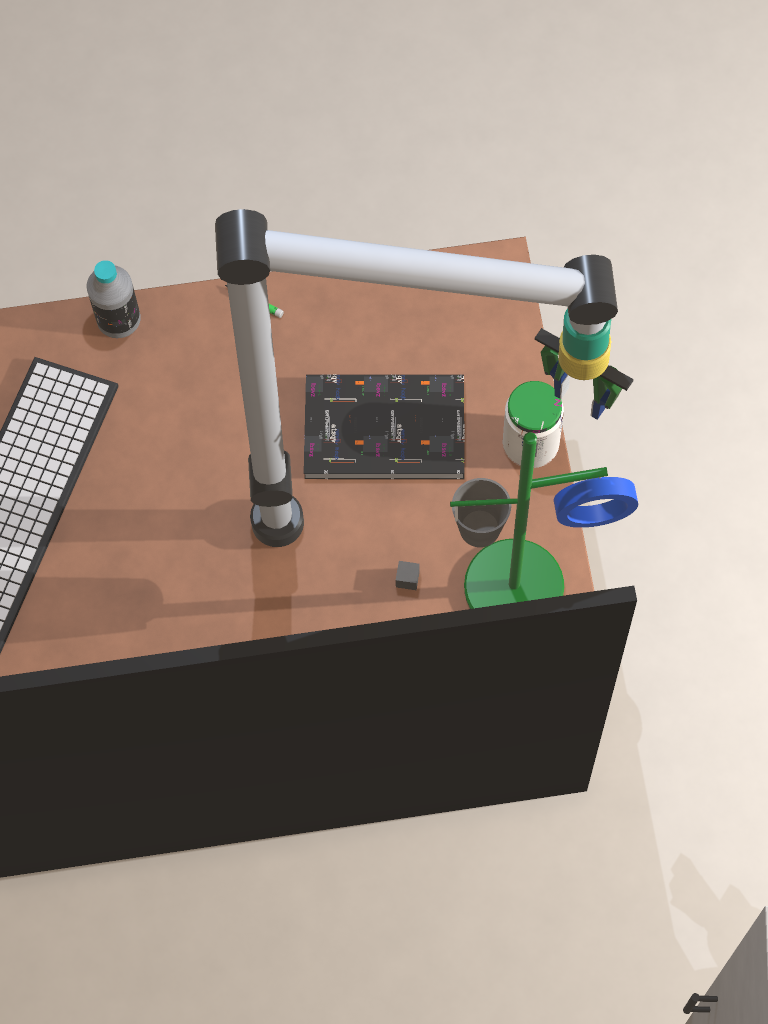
How far into the scene is the cup near column 481, row 517, counting from the camera? Answer in a sentence.
Measured from the camera, the cup near column 481, row 517 is 2.86 m away.

Would the jar near column 535, row 417 be more than 2.3 m from the camera in this shot? Answer yes or no.
yes

Is point column 280, row 449 set back farther from the camera than point column 197, row 243? Answer yes or no.
no

How far away does the block near column 407, row 575 sit from the point where this was shot? Answer in a sentence.
The estimated depth of the block near column 407, row 575 from the camera is 3.02 m.

Depth comparison between the bottle near column 113, row 300 and point column 82, row 266: which is farther? Answer in a sentence.
For the bottle near column 113, row 300 versus point column 82, row 266, the deeper object is point column 82, row 266.

How far from the camera would you say point column 394, row 417 is? Answer in a sentence.
Measured from the camera, point column 394, row 417 is 3.12 m away.

